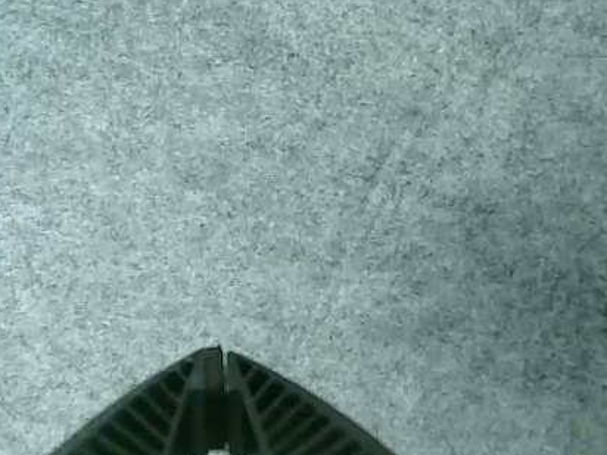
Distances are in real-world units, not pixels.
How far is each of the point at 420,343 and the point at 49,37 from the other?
191 millimetres

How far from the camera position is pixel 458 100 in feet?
0.85

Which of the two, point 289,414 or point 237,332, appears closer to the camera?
point 289,414

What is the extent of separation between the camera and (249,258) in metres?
0.26

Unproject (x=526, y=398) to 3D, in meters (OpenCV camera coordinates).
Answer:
(0.083, 0.064, 0.251)

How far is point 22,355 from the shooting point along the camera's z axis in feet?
0.85

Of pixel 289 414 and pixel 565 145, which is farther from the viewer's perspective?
pixel 565 145

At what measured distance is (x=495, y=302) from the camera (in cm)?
25.4

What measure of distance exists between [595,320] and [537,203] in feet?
0.16

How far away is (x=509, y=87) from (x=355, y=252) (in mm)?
85

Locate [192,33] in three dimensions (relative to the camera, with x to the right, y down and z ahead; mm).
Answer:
(-44, -77, 266)

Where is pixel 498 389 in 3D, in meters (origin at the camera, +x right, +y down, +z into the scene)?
(0.073, 0.061, 0.252)

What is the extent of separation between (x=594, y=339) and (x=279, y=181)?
13.1 centimetres

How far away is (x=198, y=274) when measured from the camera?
25.8 centimetres

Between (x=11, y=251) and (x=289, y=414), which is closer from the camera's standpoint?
(x=289, y=414)

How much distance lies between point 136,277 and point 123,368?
3.6 centimetres

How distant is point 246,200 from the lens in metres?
0.26

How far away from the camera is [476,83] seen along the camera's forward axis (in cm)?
26.1

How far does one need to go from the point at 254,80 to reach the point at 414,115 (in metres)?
0.06

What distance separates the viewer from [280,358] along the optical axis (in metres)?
0.25

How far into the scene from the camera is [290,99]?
0.26 metres
